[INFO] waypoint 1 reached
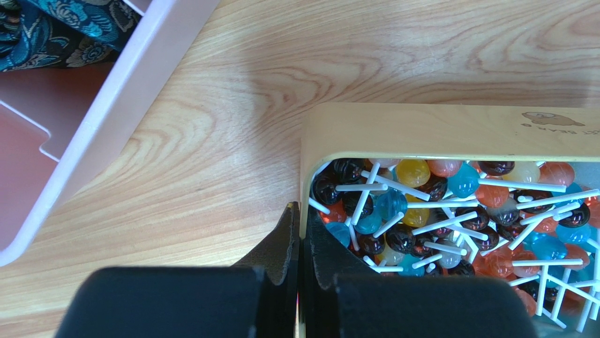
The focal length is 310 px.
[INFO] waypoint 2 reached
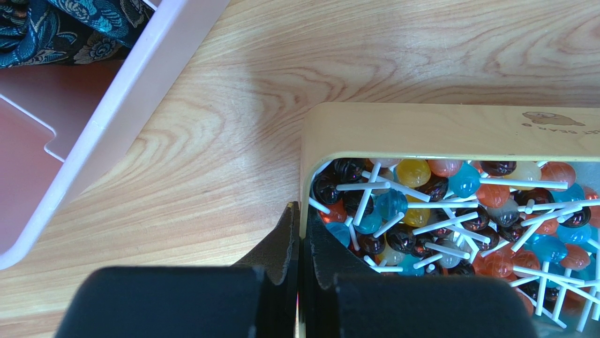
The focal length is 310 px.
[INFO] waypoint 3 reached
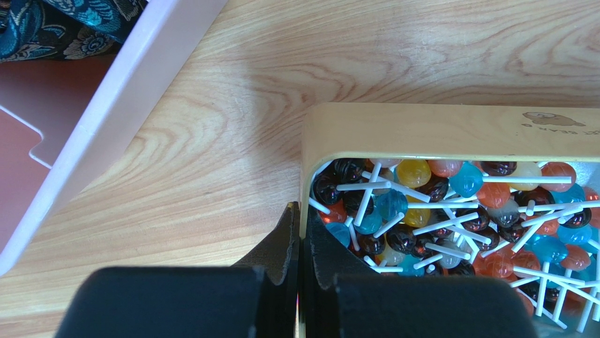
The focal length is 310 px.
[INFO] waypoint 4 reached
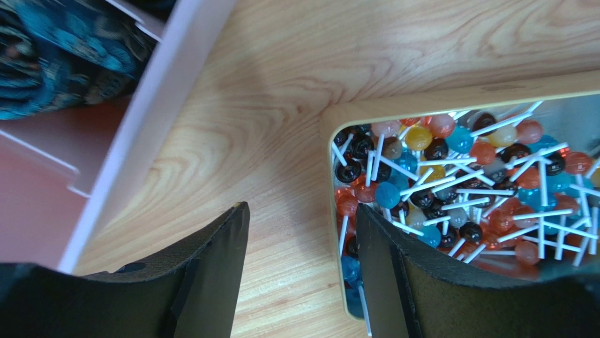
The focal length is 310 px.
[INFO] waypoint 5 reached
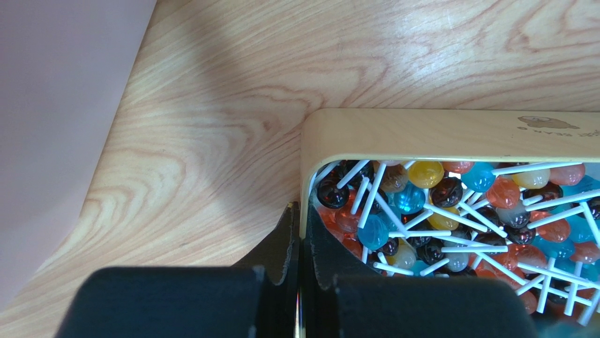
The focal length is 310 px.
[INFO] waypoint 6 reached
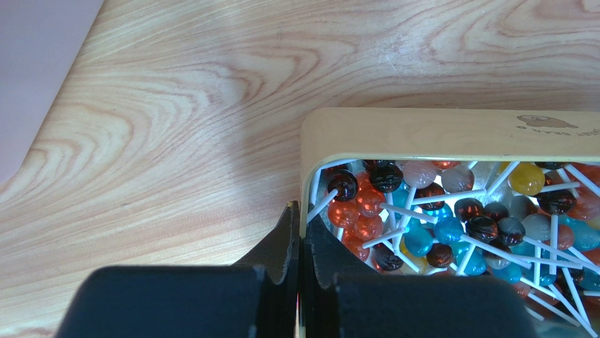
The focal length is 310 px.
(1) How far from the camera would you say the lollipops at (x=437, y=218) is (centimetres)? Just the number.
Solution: 15.7
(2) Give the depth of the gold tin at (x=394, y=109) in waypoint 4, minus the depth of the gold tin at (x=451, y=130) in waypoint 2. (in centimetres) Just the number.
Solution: 3.1
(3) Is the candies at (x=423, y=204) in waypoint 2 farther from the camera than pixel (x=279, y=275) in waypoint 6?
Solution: yep
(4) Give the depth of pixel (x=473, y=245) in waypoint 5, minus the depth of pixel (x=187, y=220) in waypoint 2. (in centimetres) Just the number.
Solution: -5.9
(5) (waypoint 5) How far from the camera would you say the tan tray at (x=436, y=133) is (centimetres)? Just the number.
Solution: 11.1
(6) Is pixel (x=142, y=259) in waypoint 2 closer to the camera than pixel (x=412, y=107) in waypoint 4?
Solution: nope
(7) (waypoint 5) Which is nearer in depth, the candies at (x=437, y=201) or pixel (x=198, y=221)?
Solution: candies at (x=437, y=201)
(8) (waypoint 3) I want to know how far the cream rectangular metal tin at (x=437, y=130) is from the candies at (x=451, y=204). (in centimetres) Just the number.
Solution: 4.7
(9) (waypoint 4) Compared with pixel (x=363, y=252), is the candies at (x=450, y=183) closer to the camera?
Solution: nope
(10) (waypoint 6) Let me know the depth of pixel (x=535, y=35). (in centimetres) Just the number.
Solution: 14.7
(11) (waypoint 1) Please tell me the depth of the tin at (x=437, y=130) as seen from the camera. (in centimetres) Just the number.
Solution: 11.9
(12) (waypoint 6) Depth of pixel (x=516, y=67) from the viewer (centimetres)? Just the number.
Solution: 15.3
